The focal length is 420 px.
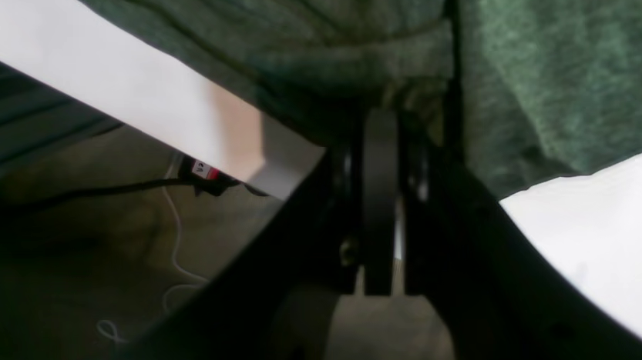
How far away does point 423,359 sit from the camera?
43.23 inches

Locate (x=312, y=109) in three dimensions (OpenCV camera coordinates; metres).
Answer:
(-0.002, -0.023, 0.137)

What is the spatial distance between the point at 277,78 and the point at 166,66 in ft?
0.119

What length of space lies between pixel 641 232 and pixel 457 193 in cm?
10.6

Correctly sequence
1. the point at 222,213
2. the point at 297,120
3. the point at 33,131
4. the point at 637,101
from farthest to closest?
the point at 222,213 > the point at 33,131 > the point at 297,120 > the point at 637,101

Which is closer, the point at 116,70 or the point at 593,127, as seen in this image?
the point at 593,127

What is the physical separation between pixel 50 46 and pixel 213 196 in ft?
2.907

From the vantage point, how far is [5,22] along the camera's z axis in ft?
0.478

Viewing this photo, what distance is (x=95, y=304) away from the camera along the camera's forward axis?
1.214 m

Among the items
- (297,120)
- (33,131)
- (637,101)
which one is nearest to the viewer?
(637,101)

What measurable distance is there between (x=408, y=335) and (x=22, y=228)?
3.213 feet

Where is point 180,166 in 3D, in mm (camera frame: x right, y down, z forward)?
(-301, -30, 992)

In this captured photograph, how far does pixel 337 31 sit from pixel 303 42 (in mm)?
11

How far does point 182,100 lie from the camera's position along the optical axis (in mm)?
146

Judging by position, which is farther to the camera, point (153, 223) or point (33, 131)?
point (153, 223)

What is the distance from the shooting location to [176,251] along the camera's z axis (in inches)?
43.17

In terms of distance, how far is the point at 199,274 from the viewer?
1116 mm

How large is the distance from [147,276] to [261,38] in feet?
3.711

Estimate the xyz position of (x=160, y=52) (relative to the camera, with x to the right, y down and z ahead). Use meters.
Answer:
(-0.049, -0.040, 0.141)

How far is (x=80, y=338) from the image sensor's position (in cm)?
128.0

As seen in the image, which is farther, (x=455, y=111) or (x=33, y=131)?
(x=33, y=131)

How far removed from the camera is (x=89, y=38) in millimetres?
143

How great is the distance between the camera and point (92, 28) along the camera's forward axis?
5.56 inches
